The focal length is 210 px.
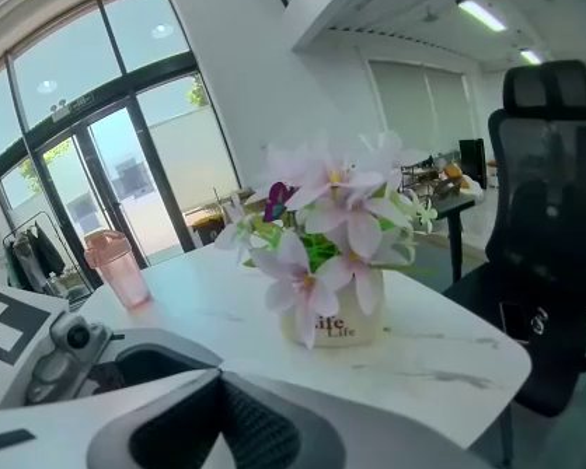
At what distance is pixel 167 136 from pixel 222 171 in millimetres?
818

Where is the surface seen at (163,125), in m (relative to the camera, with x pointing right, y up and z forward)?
(-1.475, 1.419, 2.188)

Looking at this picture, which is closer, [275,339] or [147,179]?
[275,339]

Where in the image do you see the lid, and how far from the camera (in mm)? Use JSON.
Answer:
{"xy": [108, 247], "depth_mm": 302}

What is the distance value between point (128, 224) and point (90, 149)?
3.703ft

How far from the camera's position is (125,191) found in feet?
7.05

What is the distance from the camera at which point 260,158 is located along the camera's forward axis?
2537mm

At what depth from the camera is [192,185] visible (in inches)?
97.96

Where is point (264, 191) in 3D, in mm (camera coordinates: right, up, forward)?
(-22, 35, 172)

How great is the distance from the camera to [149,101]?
2.05 meters

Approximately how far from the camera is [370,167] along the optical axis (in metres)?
0.14

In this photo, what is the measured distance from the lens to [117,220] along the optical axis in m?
2.16

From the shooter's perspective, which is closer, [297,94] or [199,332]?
[199,332]

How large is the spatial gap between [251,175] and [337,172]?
2.55 meters

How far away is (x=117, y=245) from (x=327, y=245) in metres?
0.39

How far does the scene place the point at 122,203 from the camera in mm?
2162

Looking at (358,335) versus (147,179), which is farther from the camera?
(147,179)

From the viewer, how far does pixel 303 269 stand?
0.404ft

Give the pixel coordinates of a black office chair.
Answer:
(558, 234)
